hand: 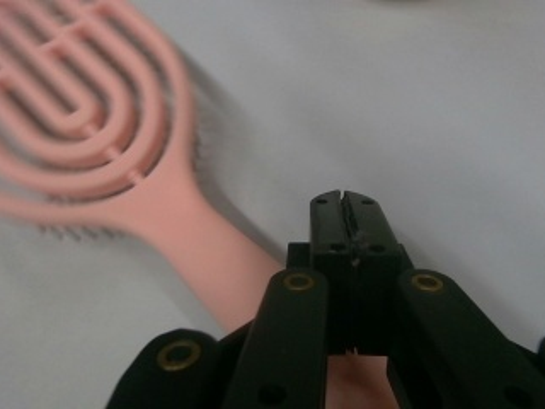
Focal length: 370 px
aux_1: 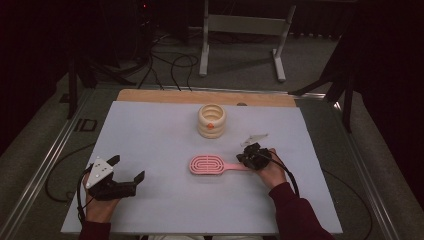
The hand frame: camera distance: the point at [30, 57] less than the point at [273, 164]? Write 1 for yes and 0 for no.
1
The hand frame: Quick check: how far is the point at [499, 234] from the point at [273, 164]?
Around 8.5 centimeters.
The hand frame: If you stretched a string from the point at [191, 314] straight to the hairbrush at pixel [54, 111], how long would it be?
That's roughly 7.3 centimeters.
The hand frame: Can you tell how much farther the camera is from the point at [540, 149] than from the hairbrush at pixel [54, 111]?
2.3 centimeters, approximately.
